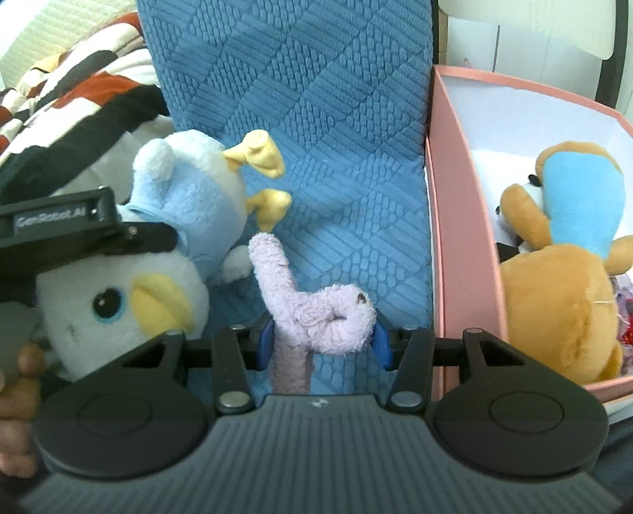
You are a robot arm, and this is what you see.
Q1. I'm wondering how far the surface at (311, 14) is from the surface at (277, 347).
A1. ~30.6 cm.

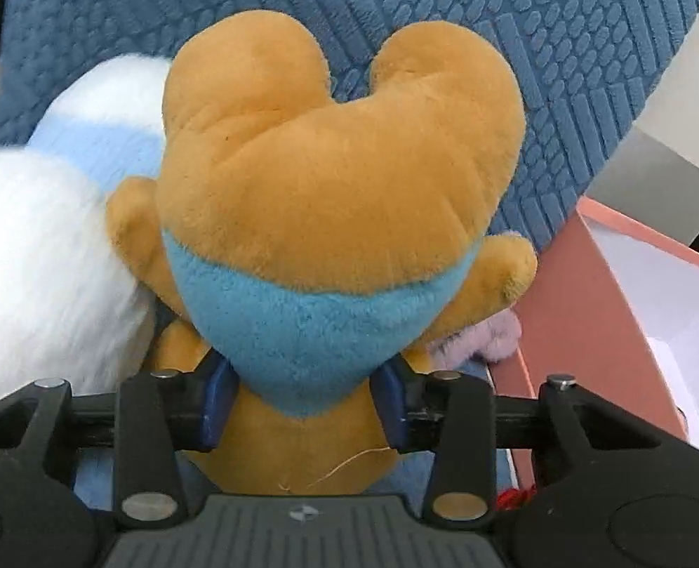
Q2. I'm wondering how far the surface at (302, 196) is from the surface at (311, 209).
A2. ~0.3 cm.

